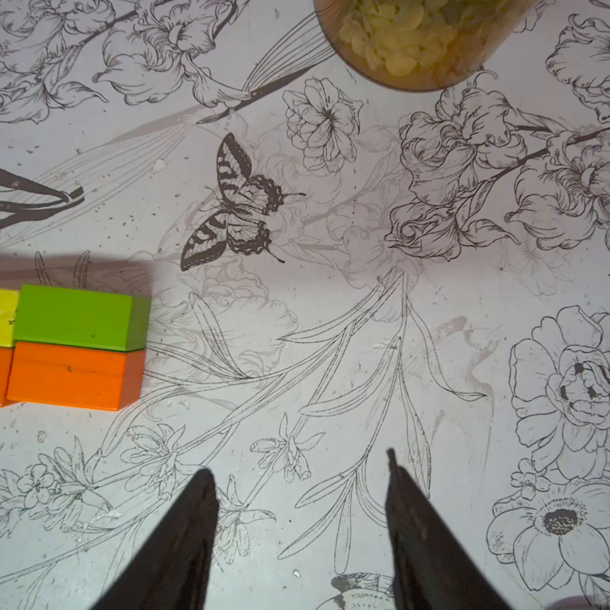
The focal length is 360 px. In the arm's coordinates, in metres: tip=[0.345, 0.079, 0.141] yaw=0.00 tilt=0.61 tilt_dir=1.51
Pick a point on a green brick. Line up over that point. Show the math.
Green brick: pixel (76, 317)
Going straight down, the gripper lands at: (294, 405)
Error right in the image ≈ -0.122 m
Error up in the image ≈ 0.049 m
Image right, in the arm's axes = (cos(yaw), sin(yaw)) = (cos(0.00), sin(0.00)) = (1.000, 0.000)
Image up, in the arm's axes = (-sin(yaw), cos(yaw)) = (0.000, 1.000)
Move = error right × image right + error up × image up = -0.122 × (1.000, 0.000) + 0.049 × (0.000, 1.000) = (-0.122, 0.049) m
Target = tip + move = (0.345, 0.079) + (-0.122, 0.049) = (0.223, 0.128) m
Length of the move = √((-0.122)² + 0.049²) = 0.131 m
Lined up before moving (within 0.02 m)? 0.131 ≥ 0.02, so no
